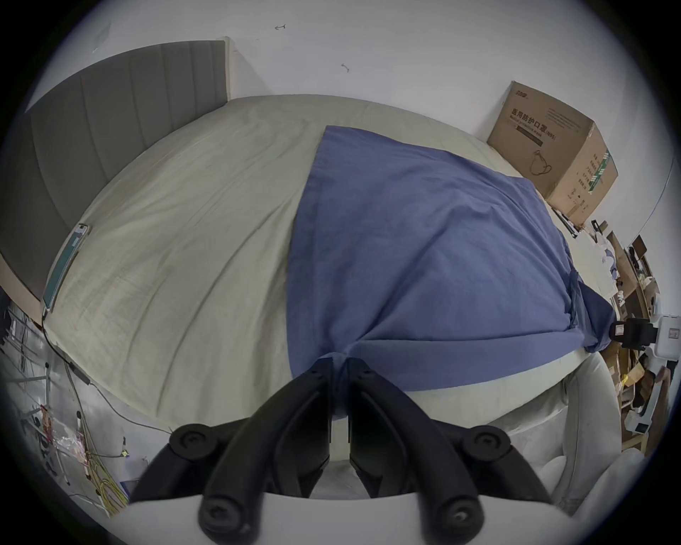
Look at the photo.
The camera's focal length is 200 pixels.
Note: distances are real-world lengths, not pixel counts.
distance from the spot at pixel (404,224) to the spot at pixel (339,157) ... 6.5 inches
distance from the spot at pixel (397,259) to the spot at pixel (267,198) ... 6.3 inches
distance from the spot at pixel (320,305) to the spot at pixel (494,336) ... 7.0 inches
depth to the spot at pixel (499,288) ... 7.5 inches
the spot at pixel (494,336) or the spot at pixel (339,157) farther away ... the spot at pixel (339,157)
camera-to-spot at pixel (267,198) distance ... 8.4 inches
